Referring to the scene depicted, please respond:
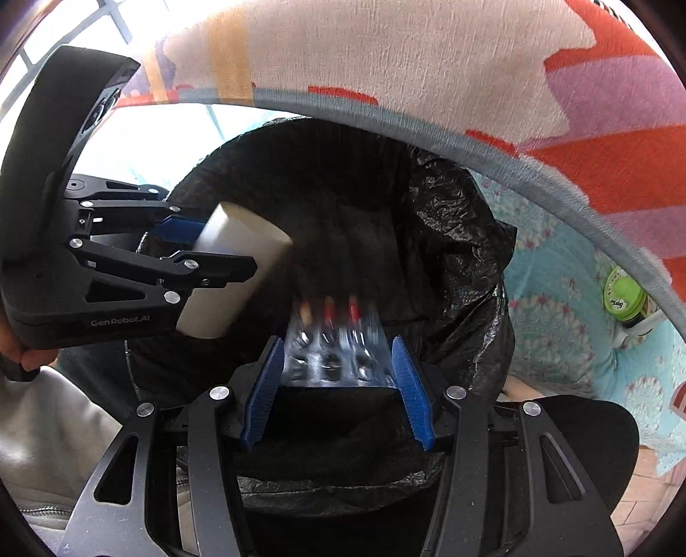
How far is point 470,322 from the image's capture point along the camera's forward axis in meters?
0.107

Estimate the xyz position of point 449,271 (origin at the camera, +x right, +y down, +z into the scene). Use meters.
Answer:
(0.055, -0.005, 0.129)

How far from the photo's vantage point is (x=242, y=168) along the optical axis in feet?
0.546

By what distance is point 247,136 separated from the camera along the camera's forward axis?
14.8 cm

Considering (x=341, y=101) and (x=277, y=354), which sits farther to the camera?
(x=277, y=354)

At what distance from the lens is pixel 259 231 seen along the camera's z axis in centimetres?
15.0

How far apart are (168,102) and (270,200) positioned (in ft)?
0.371

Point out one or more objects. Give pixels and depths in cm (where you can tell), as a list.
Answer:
- green-lidded jar (621, 296)
- bag (463, 257): 11.3 cm

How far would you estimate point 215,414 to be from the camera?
62 millimetres

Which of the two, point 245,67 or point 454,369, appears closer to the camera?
point 245,67

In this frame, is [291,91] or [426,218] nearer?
[291,91]

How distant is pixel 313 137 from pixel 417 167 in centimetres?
7.1

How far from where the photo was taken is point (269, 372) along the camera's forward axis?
0.093 meters

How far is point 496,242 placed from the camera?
9.9 centimetres

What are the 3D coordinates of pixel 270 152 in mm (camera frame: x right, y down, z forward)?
(-50, -88, 162)

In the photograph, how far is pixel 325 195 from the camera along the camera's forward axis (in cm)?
19.3

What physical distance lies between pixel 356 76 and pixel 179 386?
0.674ft

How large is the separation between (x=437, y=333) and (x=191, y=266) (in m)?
0.127
